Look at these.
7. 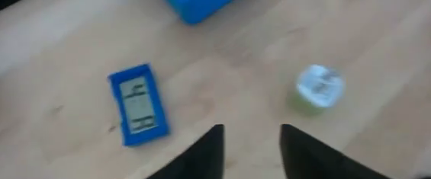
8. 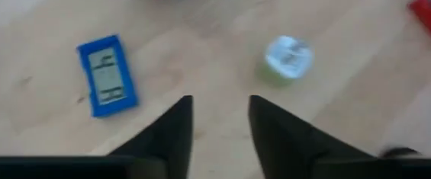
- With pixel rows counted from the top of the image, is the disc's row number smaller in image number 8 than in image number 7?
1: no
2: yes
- 2
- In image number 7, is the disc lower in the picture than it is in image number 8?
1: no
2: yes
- 2
